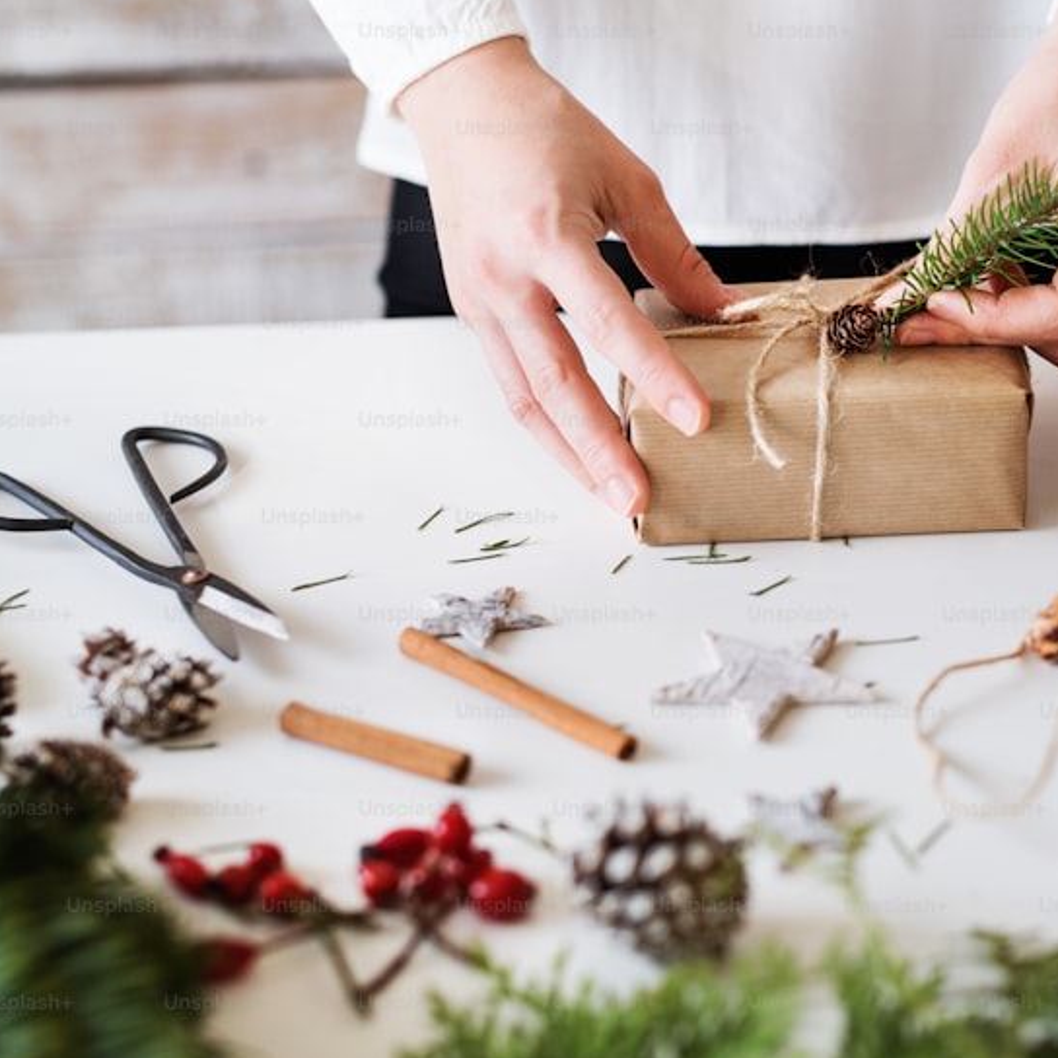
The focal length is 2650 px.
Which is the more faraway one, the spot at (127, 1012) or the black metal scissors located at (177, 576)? black metal scissors located at (177, 576)
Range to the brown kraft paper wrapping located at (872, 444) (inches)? 38.8
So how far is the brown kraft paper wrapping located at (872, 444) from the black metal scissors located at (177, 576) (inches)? 10.2
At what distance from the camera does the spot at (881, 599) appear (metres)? 0.958
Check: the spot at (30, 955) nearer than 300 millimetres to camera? No
